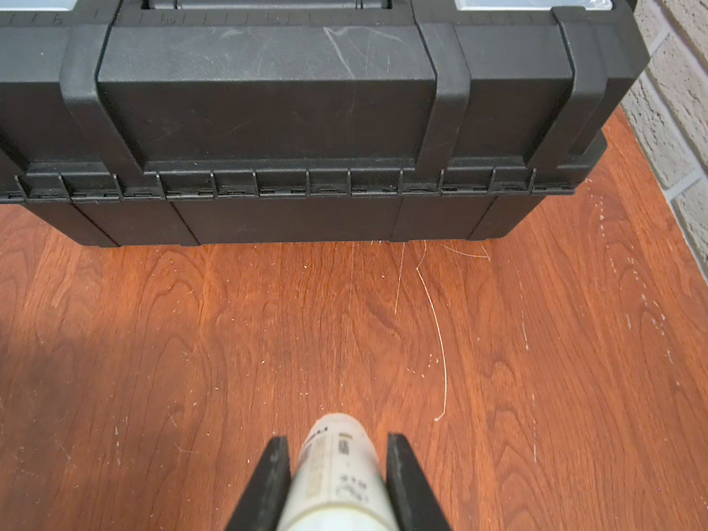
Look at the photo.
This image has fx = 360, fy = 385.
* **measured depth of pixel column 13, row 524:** 23.1 cm
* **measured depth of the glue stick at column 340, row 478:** 6.8 cm
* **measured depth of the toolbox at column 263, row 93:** 17.7 cm
